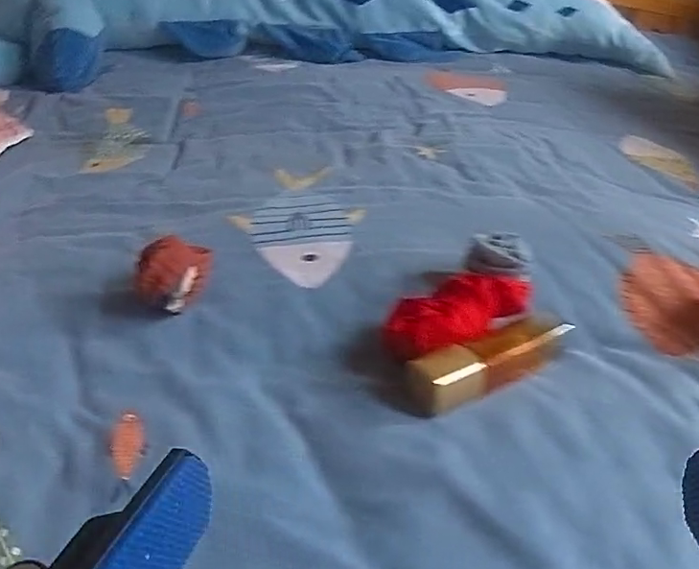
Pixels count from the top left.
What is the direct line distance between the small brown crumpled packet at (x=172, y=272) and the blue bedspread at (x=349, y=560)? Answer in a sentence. They're about 22.0 cm apart.
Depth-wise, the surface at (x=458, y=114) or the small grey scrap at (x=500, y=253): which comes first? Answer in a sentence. It looks like the small grey scrap at (x=500, y=253) is nearer.
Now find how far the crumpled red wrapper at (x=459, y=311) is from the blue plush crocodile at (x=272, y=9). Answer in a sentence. That's roughly 82.1 cm.
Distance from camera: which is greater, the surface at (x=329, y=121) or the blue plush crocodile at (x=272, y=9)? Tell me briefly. Looks like the blue plush crocodile at (x=272, y=9).
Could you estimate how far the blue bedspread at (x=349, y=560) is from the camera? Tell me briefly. Roughly 25.8 cm from the viewpoint.
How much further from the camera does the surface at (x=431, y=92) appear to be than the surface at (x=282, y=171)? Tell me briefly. Roughly 23.7 cm.
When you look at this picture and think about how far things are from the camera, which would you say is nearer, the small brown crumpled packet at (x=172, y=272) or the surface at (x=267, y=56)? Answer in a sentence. The small brown crumpled packet at (x=172, y=272) sits closer.
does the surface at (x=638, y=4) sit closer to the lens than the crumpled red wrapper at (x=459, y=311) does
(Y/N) N
